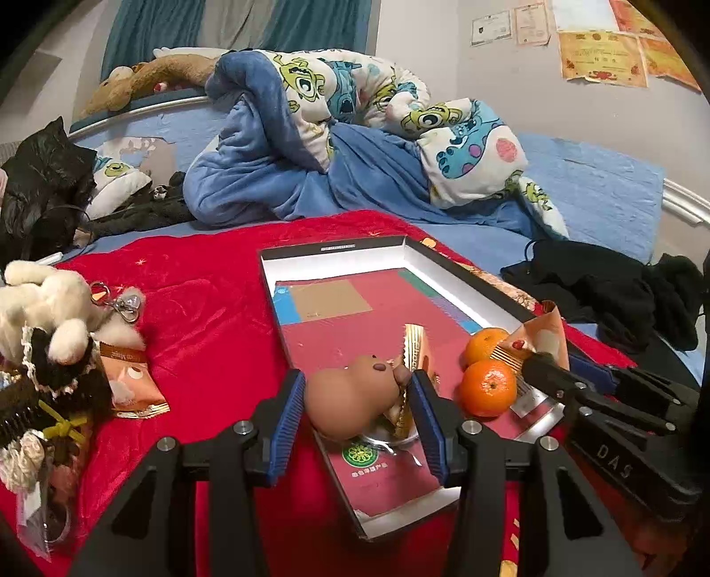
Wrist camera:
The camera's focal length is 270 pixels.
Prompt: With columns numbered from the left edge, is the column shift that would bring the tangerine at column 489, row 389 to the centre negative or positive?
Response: negative

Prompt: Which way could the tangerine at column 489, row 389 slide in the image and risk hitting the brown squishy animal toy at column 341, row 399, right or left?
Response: left

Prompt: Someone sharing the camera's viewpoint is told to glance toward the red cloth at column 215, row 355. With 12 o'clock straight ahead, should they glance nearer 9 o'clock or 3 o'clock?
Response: 9 o'clock

